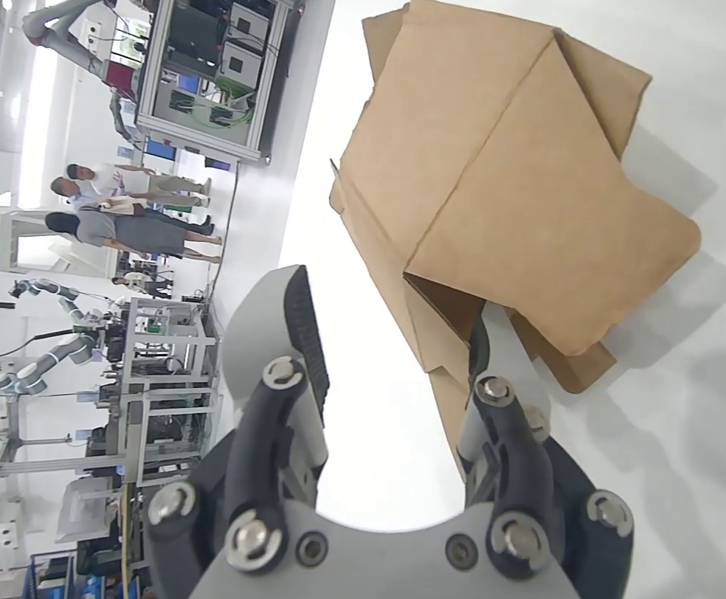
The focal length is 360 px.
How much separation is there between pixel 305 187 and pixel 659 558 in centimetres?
37.2

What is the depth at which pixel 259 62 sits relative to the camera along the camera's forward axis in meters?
2.57

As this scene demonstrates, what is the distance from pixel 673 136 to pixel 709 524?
0.12 m

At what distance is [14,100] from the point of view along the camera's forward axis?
5380mm

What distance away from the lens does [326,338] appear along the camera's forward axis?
0.984 feet

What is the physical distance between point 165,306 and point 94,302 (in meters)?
0.77

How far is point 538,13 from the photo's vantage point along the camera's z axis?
0.15m

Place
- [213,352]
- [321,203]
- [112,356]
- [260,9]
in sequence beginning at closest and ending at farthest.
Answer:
1. [321,203]
2. [260,9]
3. [112,356]
4. [213,352]

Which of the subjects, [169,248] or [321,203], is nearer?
[321,203]

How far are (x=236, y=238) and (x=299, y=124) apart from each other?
1528 mm

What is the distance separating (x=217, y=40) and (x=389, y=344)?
12.082 feet

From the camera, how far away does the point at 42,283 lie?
11.917 ft

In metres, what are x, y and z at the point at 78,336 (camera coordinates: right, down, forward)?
(-2.520, 0.329, 3.170)

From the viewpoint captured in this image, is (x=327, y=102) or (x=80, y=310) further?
(x=80, y=310)

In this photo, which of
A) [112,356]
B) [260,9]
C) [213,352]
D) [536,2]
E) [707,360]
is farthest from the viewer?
[213,352]

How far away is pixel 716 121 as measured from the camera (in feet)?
0.30

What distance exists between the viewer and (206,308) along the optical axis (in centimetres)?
443.7

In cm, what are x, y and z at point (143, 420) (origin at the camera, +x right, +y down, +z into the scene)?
(-203.4, 112.3, 330.5)

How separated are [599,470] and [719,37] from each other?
5.70 inches

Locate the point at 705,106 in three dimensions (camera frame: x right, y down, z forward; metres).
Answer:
(0.106, -0.060, 0.095)

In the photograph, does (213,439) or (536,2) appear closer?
(536,2)

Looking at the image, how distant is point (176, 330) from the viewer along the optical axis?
12.404 feet

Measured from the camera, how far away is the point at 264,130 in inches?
119.28
